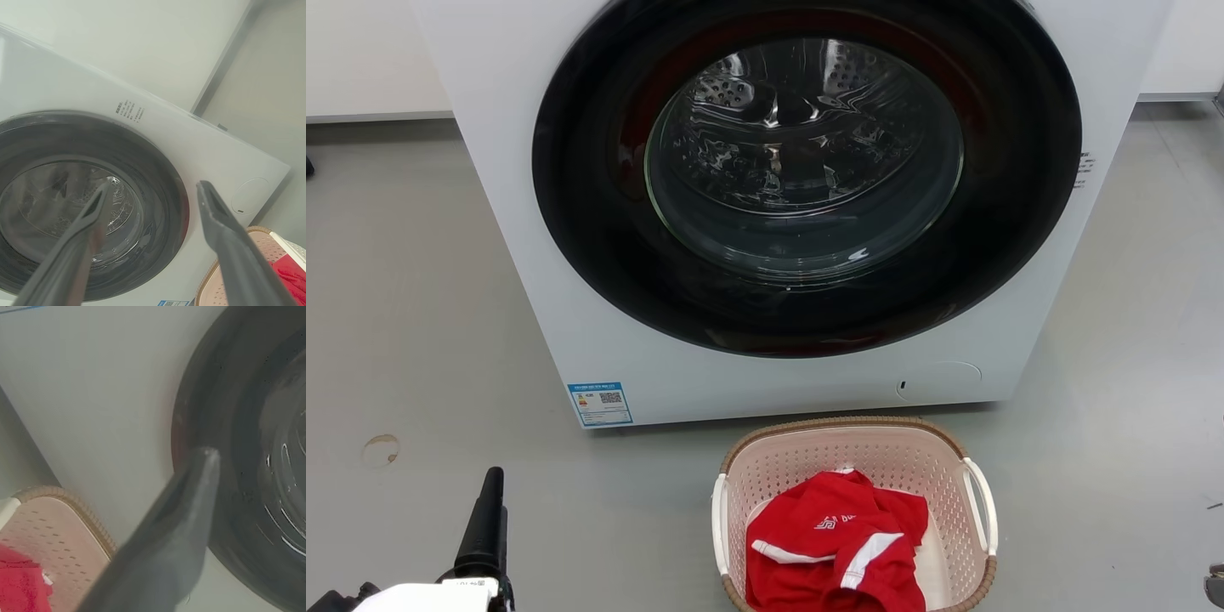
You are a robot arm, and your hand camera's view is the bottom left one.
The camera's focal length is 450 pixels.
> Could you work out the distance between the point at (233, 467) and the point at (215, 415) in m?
0.058 m
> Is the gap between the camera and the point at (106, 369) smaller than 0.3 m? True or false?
false
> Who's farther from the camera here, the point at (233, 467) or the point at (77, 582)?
the point at (77, 582)
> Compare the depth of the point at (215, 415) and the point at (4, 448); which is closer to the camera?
the point at (215, 415)
